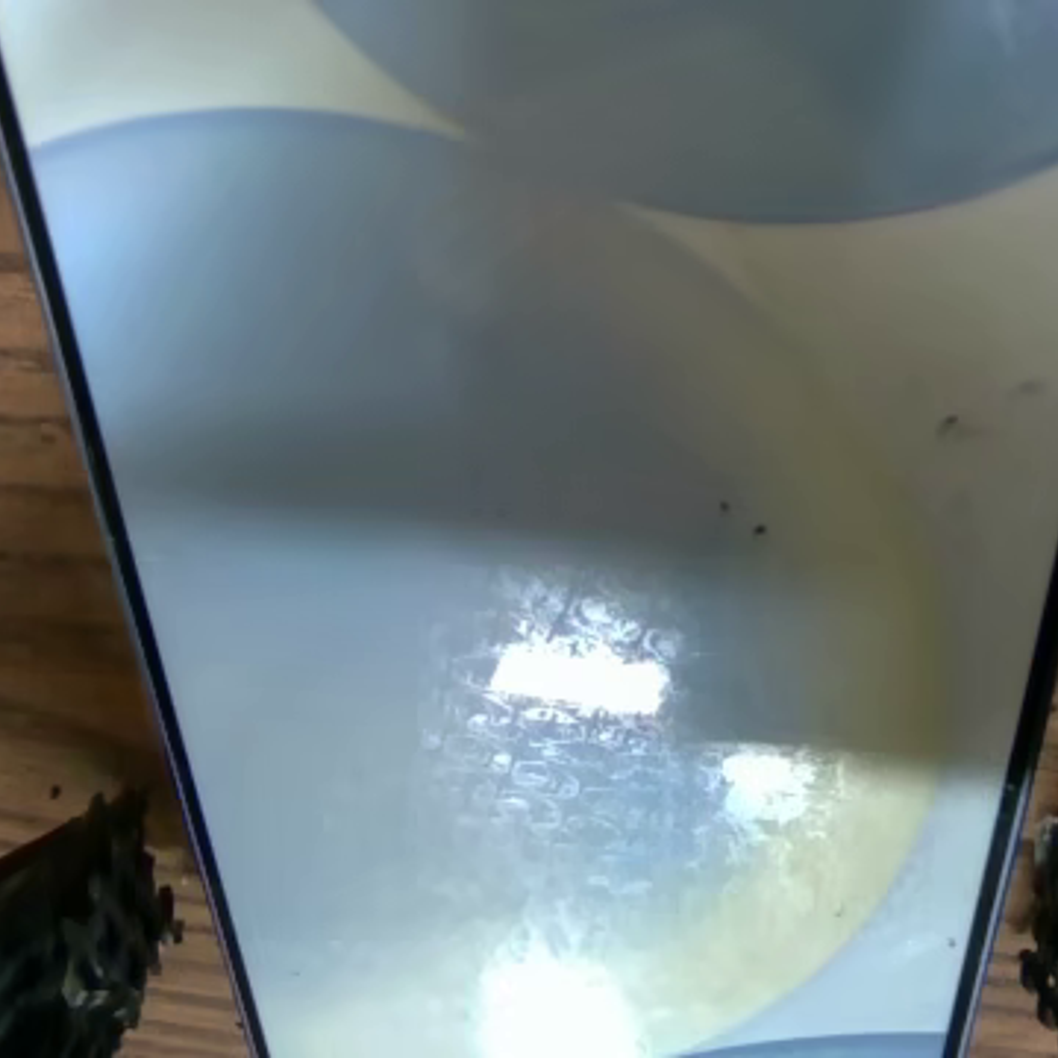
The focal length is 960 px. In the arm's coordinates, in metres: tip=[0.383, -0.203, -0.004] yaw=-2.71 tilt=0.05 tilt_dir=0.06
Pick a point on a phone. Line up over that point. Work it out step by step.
Phone: at (595, 307)
Where the gripper would land: (598, 867)
Gap right in the picture: about 0.000 m
Gap up in the picture: about 0.056 m
Picture right, in the arm's axes = (cos(yaw), sin(yaw)) = (cos(-2.71), sin(-2.71)) = (-0.908, -0.418)
Picture up, in the arm's axes = (-sin(yaw), cos(yaw)) = (0.418, -0.908)
Move = gap right * picture right + gap up * picture up = 0.000 * (-0.908, -0.418) + 0.056 * (0.418, -0.908) = (0.023, -0.051) m
New position = tip + move = (0.383, -0.203) + (0.023, -0.051) = (0.406, -0.254) m
Distance to move = sqrt(0.023^2 + (-0.051)^2) = 0.056 m
Lined up to begin with (within 0.02 m)? 0.056 >= 0.02, so no
